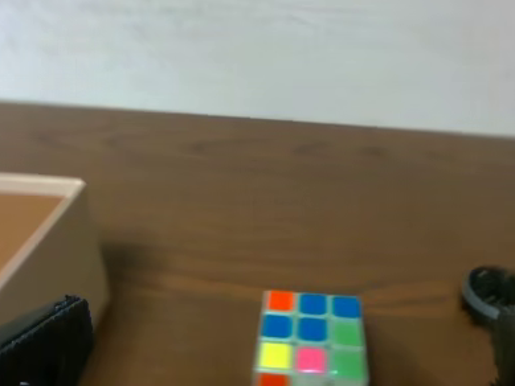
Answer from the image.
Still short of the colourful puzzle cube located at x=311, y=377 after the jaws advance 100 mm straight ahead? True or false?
False
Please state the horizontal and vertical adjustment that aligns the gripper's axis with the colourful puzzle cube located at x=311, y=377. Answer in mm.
11 to the right, then 106 down
